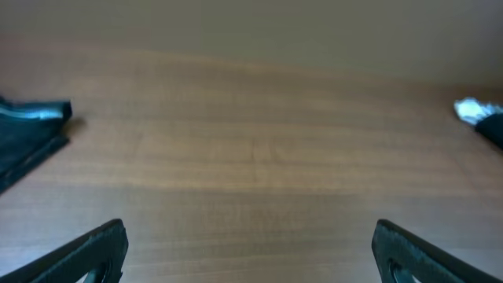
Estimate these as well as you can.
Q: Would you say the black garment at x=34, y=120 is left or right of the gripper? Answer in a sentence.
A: I'd say left.
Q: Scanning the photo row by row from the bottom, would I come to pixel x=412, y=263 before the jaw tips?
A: Yes.
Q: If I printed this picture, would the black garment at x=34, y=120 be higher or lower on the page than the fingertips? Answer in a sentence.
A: In the picture, the black garment at x=34, y=120 appears higher than the fingertips.
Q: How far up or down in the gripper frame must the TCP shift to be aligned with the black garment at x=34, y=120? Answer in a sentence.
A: It's 4.1 cm down.
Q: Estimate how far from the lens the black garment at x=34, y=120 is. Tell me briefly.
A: Somewhere near 31.2 cm.
